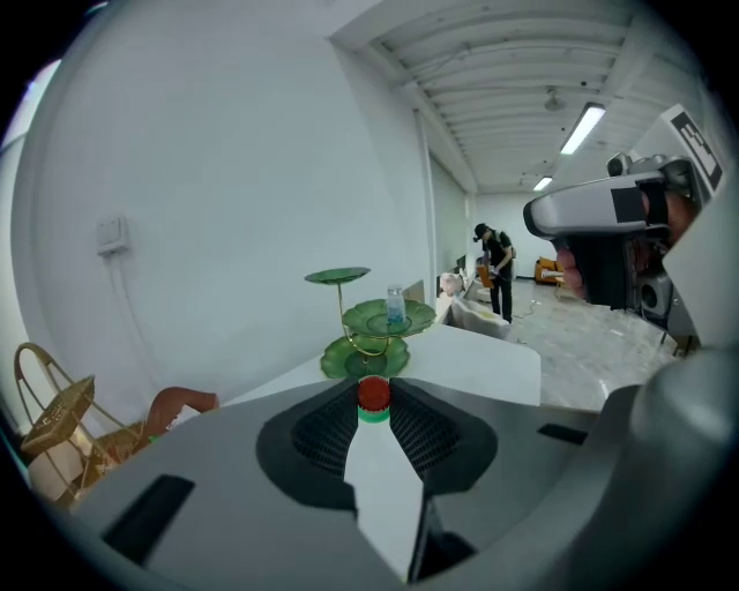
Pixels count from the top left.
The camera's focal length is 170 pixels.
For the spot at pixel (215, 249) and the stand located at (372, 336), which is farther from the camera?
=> spot at pixel (215, 249)
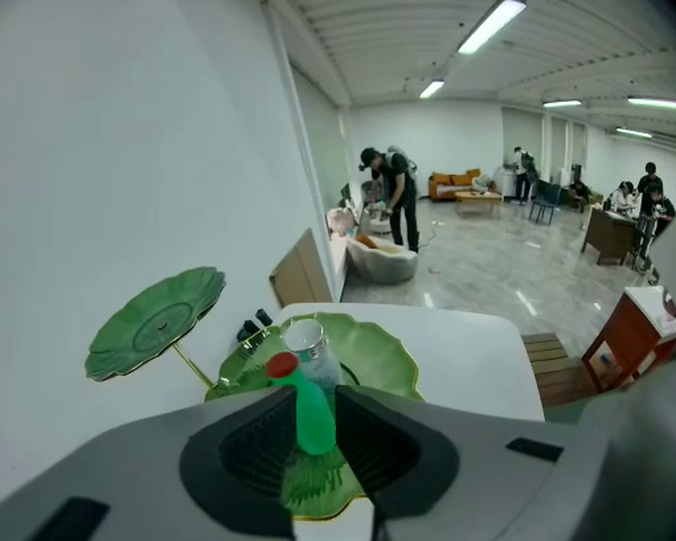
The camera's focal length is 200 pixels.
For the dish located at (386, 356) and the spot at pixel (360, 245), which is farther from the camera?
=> spot at pixel (360, 245)
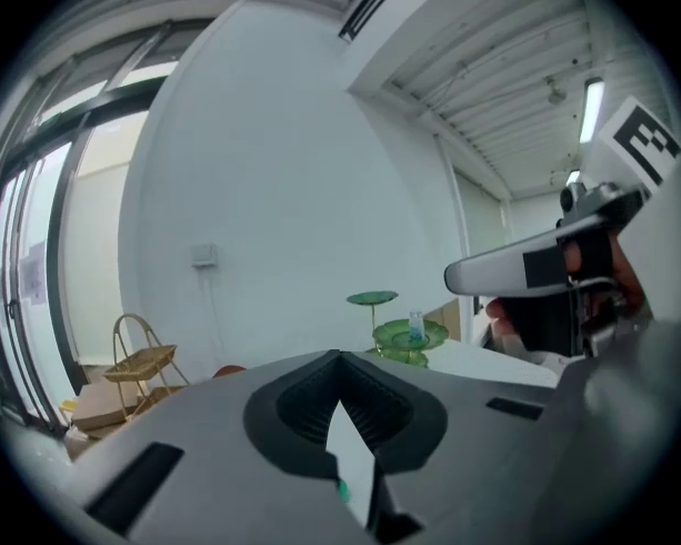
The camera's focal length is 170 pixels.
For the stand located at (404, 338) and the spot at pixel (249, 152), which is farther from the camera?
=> spot at pixel (249, 152)
